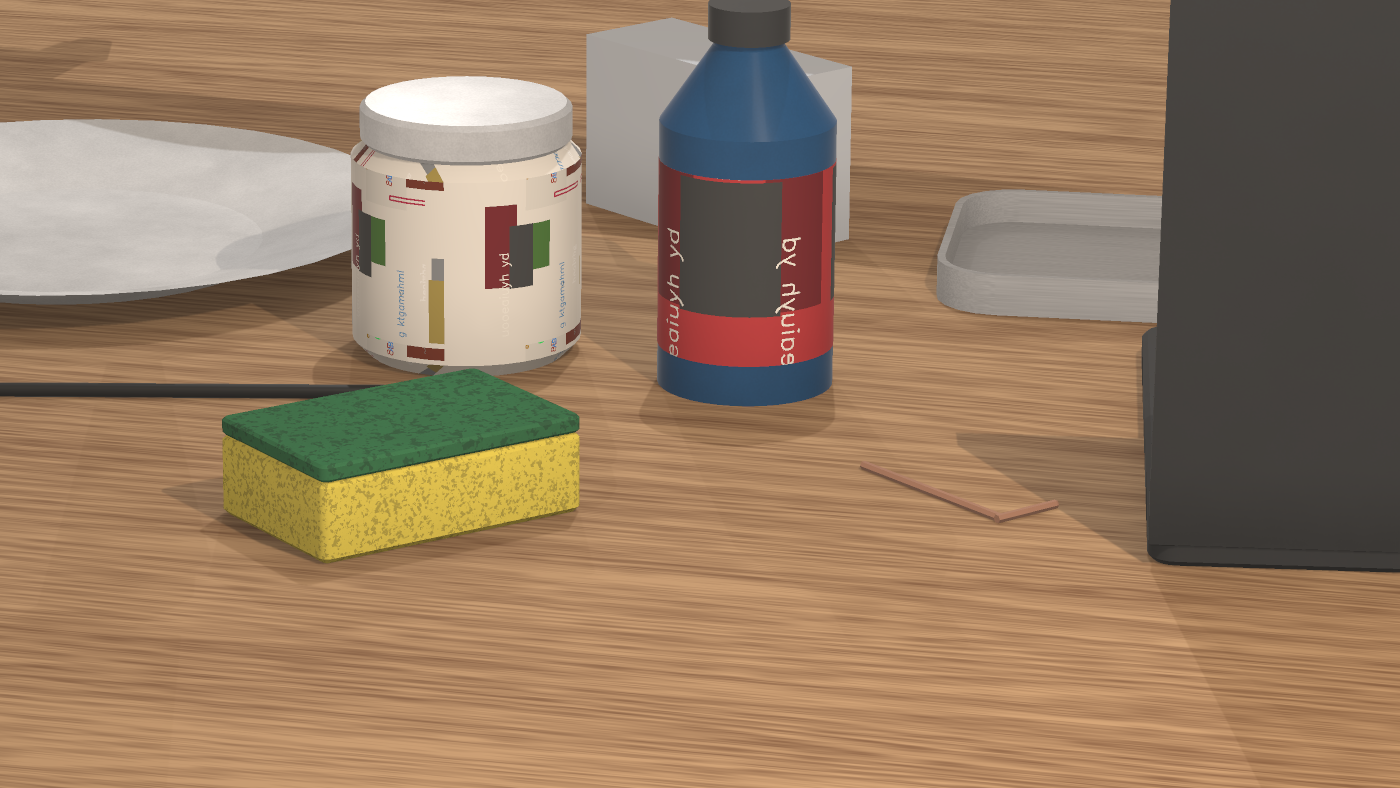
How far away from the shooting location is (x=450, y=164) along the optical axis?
2.009 meters

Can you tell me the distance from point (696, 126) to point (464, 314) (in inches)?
4.54

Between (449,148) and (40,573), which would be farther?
(449,148)

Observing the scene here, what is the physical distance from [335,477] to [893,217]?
1.585 feet

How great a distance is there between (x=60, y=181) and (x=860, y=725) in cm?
68.3

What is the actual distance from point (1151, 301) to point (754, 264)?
19.5cm

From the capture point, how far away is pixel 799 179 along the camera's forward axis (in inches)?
78.09

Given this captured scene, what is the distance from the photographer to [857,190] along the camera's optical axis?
229.1cm

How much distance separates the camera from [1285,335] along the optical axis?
179.0 centimetres

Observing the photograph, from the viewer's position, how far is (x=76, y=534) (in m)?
1.858

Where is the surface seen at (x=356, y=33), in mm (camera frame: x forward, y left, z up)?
(2546, 159, 166)

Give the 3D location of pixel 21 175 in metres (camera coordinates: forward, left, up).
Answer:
(2.271, 0.280, 0.090)

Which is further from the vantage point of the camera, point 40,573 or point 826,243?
point 826,243

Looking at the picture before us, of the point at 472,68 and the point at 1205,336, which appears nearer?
the point at 1205,336

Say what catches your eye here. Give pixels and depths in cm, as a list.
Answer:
- sponge (400,464): 183.7 cm
- jar (466,226): 201.1 cm

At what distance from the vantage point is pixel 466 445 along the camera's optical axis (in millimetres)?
1851

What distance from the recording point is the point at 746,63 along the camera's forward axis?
1982 millimetres

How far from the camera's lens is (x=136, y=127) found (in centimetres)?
230.7
